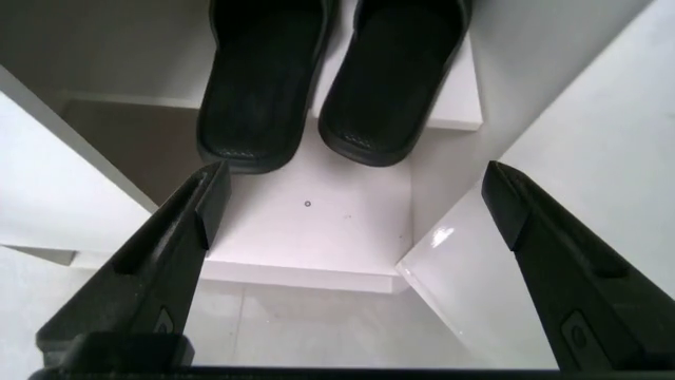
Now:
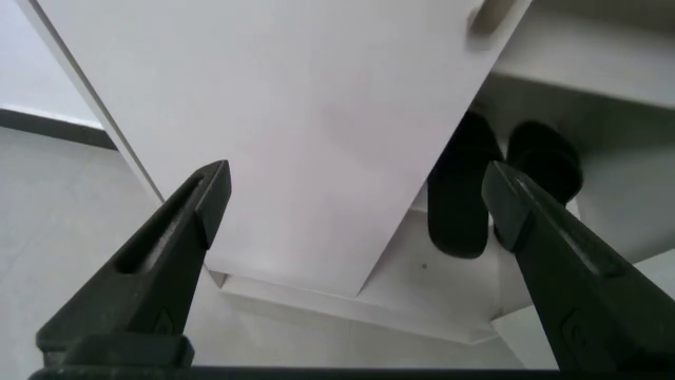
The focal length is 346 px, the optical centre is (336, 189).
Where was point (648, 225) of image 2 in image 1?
[570, 72]
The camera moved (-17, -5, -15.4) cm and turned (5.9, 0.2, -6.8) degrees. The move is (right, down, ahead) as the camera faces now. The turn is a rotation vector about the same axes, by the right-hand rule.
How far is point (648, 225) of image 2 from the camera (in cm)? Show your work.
Match in image 1: (570, 72)
Lens distortion: small
Corrected for the turn = (570, 72) rotated by (-5.9, -0.2, 6.8) degrees = (572, 138)
Disparity in y = 138 − 225 = -87 px
Pixels from centre = 138 − 189 = -51 px
Depth = (focal length × move down − pixels from centre × move ahead) / disparity = (346 × (-5) − (-51) × (-15.4)) / (-87) = (-1730 − 785.4) / (-87) = -2515.4 / (-87) = 28.9 cm
